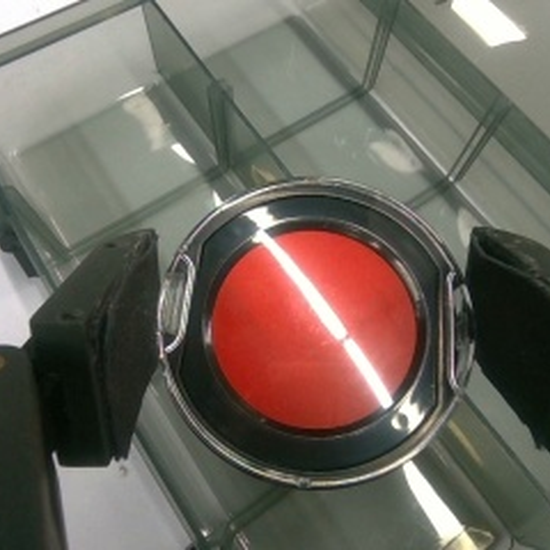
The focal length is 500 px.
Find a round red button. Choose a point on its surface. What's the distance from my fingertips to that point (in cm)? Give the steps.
Where the fingertips would meet: at (315, 303), depth ≈ 11.2 cm
Round red button: at (312, 312), depth ≈ 9.3 cm
Forward = object depth - fingertip depth = 9.3 - 11.2 = -1.9 cm
Right of the fingertips ≈ -0.2 cm
Down from the fingertips ≈ 0.1 cm
Total distance = sqrt(forward^2 + right^2 + down^2) = sqrt((-1.9)^2 + (-0.2)^2 + 0.1^2) = 1.9 cm
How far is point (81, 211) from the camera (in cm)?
16.9
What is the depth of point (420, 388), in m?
0.09
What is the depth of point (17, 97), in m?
0.18
